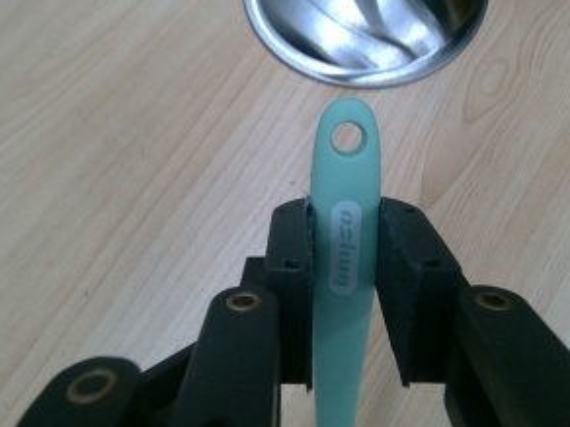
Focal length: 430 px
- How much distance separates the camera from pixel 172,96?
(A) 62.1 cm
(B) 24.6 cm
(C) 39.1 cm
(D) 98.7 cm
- (B)
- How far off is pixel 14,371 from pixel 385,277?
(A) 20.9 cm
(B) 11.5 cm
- (A)
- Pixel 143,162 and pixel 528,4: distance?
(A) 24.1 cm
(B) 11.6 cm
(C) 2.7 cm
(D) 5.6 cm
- (A)
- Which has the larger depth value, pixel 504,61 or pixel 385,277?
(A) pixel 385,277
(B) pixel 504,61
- (B)
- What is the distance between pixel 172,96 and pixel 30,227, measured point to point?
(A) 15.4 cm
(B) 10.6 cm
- (B)
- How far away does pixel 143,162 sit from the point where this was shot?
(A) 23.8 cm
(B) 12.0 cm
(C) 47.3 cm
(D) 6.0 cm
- (A)
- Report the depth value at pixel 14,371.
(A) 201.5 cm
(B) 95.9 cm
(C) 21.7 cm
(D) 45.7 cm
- (C)
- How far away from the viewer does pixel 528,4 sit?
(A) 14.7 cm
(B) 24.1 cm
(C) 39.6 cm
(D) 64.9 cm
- (B)
